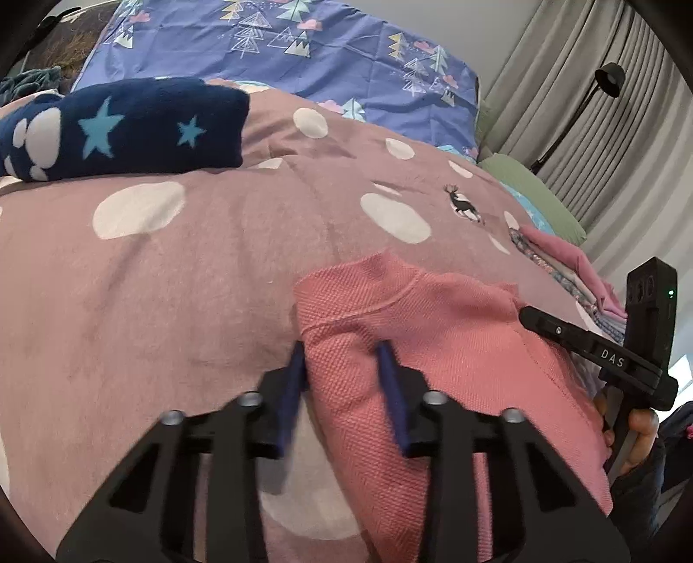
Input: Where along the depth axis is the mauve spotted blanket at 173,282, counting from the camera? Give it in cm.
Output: 10.8 cm
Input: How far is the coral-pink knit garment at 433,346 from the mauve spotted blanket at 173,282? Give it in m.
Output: 0.131 m
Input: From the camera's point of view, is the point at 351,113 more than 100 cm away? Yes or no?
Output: no
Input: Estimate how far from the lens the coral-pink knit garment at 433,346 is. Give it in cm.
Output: 12.3 cm
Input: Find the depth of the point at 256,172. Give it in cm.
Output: 20.2 cm
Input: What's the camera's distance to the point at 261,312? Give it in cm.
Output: 11.3 cm
